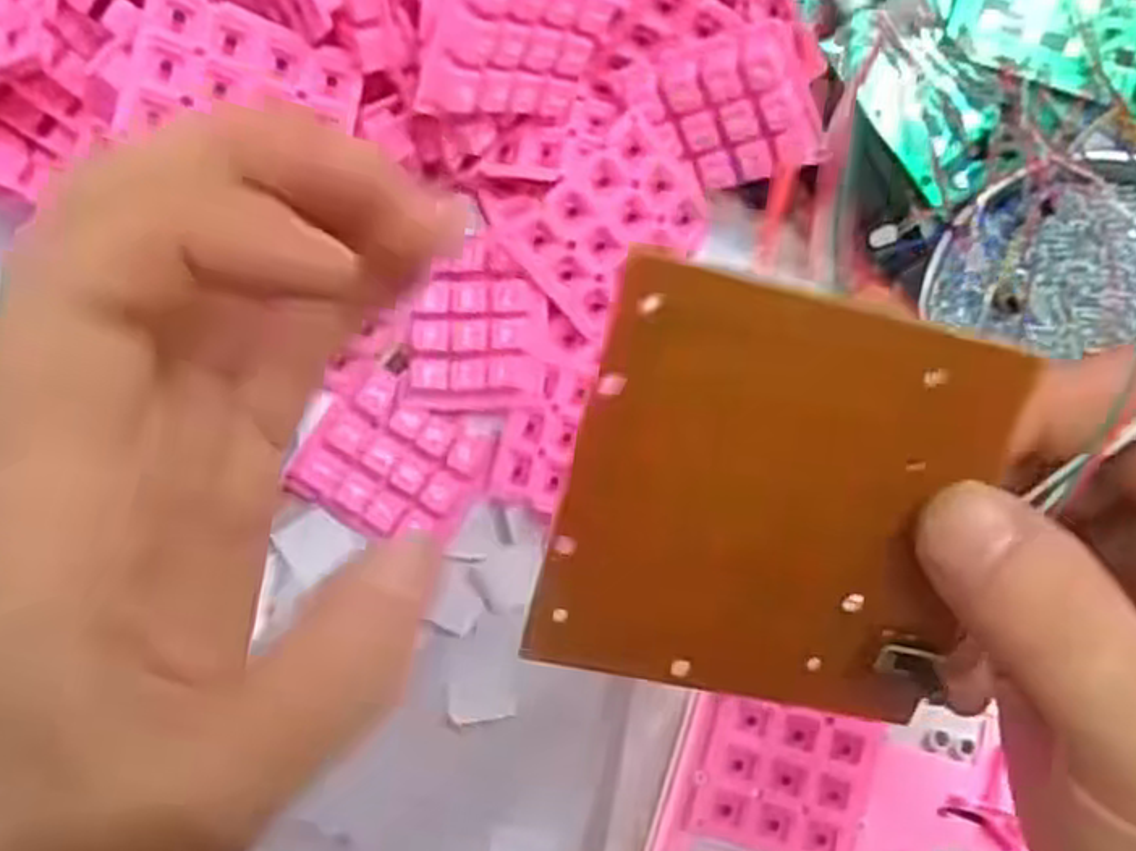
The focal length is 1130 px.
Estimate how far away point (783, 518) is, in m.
0.182
